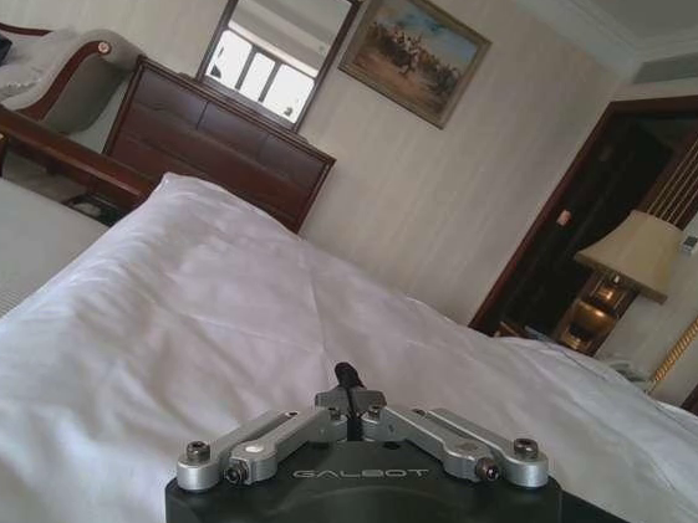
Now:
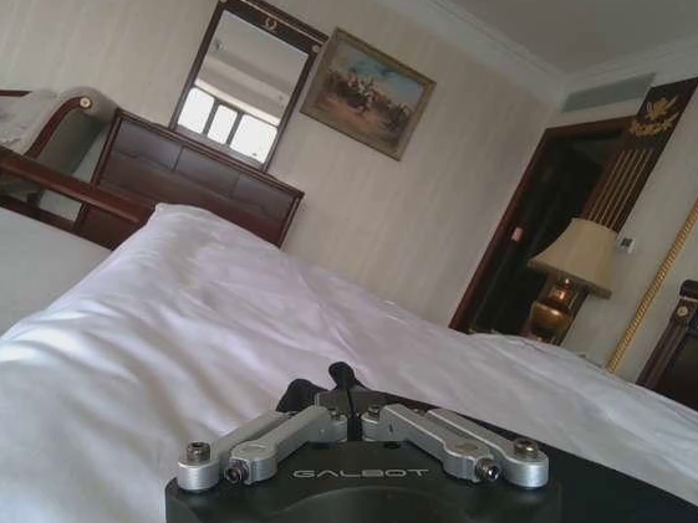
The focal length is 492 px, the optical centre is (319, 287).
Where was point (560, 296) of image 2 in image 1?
[607, 296]
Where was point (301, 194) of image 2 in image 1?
[332, 160]
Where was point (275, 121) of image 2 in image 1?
[315, 74]
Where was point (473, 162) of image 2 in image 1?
[523, 135]
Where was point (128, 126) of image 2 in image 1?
[151, 75]
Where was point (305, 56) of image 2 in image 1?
[348, 5]
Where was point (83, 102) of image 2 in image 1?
[102, 47]
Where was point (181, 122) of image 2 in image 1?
[209, 73]
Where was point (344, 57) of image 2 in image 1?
[391, 9]
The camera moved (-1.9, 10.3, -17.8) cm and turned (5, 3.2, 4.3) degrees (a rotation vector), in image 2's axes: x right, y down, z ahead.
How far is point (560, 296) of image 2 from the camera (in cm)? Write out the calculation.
Match in image 1: (607, 296)
Lens distortion: small
Without the rotation = (607, 296) rotated by (-5, -3.2, -4.3) degrees = (574, 318)
Parallax in y = 318 - 296 = 22 px
Pixels from centre = 318 - 287 = 31 px
Depth = (focal length × move down - pixels from centre × move ahead) / parallax = (492 × 10.3 - 31 × (-17.8)) / 22 = (5067.6 - (-551.8)) / 22 = 5619.4 / 22 = 255.4 cm
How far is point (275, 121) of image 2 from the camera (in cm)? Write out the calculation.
Match in image 1: (315, 74)
Lens distortion: small
Without the rotation = (315, 74) rotated by (-5, -3.2, -4.3) degrees = (274, 125)
Parallax in y = 125 - 121 = 4 px, too small to triangulate
Depth ≈ 334.1 cm
